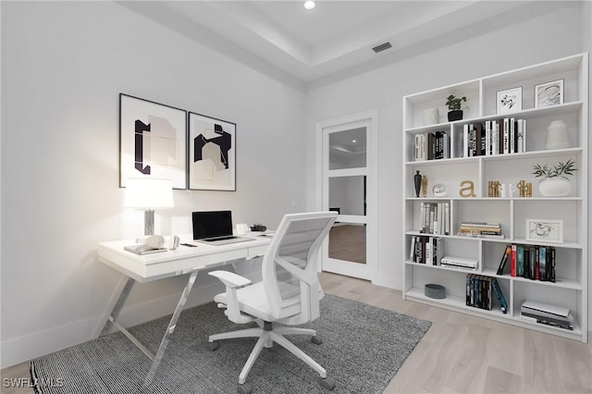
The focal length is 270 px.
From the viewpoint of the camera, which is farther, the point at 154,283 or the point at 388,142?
the point at 388,142

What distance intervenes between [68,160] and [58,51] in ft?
2.65

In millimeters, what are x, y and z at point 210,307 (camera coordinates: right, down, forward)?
(-877, 1132, 2811)

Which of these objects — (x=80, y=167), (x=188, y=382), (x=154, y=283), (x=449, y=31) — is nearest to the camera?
(x=188, y=382)

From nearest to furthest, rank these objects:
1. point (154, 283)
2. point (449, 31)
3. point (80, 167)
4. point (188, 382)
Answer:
point (188, 382) → point (80, 167) → point (154, 283) → point (449, 31)

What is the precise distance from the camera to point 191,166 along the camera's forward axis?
9.23ft

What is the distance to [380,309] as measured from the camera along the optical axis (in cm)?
276

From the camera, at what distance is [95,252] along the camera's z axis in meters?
2.22

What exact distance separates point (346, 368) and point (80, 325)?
6.70 feet

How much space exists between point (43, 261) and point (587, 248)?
4092mm

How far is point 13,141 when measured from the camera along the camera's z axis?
1848mm

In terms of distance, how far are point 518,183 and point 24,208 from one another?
4031 mm

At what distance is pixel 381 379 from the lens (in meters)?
1.69

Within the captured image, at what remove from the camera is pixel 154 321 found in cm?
250

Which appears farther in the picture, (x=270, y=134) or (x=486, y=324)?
(x=270, y=134)

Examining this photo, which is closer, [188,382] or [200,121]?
[188,382]

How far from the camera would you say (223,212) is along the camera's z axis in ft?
8.56

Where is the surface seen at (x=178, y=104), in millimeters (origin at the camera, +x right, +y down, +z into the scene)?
(-1168, -919, 2738)

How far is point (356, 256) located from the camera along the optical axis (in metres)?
3.83

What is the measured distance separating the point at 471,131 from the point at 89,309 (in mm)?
3732

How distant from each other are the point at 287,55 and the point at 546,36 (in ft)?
8.63

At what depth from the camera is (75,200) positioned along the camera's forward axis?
211 centimetres

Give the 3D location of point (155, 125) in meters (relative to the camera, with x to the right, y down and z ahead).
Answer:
(-1.30, -0.67, 2.54)
